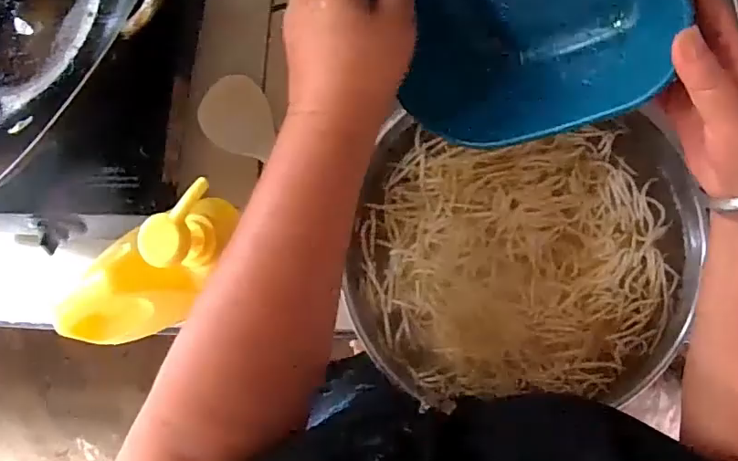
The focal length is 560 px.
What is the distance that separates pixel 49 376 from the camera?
1.51 metres

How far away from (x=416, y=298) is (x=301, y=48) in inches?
9.47

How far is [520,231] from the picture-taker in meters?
0.46

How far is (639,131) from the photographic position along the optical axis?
452 millimetres

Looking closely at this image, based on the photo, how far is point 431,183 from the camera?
467mm

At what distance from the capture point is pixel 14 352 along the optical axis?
1410mm

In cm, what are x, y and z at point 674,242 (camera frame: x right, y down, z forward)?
(26.7, 0.6, 44.5)

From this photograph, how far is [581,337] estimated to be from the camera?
0.46 m

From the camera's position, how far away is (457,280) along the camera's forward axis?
46.3cm

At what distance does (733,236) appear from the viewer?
0.27 metres

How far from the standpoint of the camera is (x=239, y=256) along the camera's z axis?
10.98 inches

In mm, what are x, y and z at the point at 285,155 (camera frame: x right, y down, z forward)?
(-44, -40, 294)

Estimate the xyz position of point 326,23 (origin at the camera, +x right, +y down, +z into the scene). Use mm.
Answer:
(-25, -108, 282)
